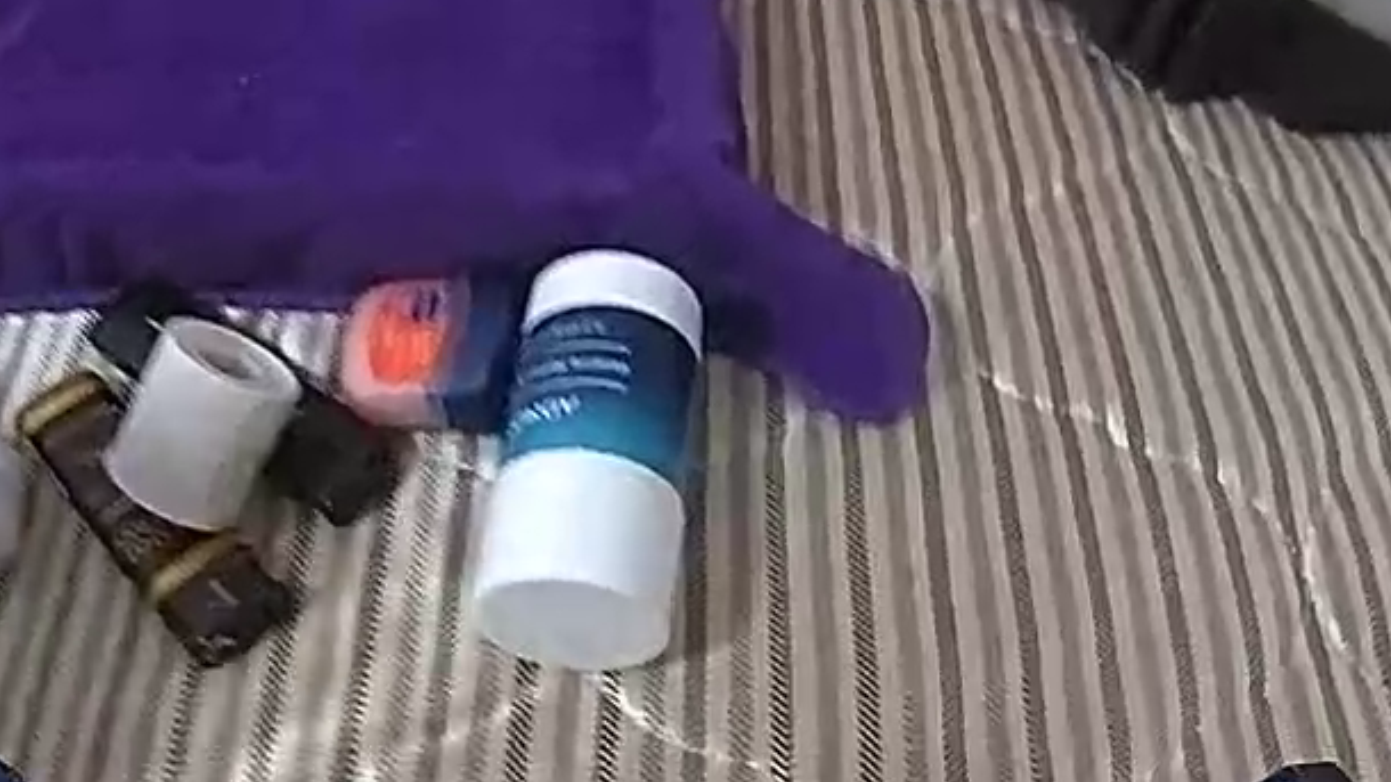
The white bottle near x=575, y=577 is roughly 0.03 metres across.
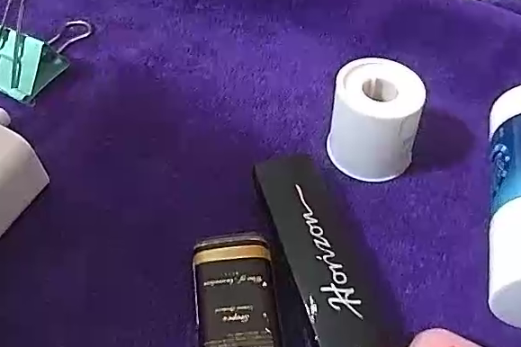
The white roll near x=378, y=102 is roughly 0.03 metres across.
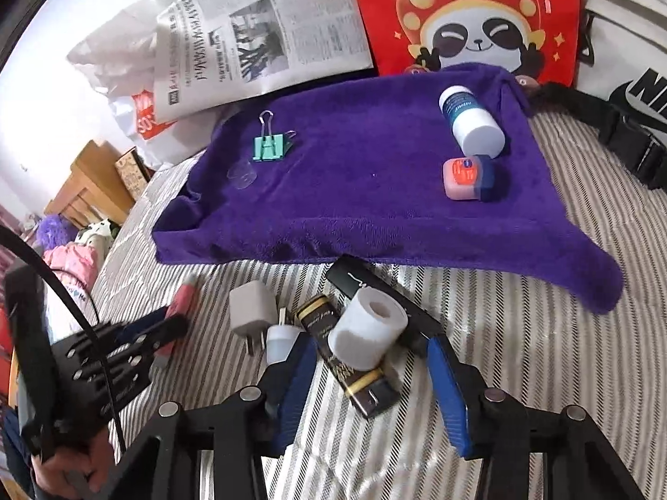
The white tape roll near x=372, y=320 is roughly 0.03 metres across.
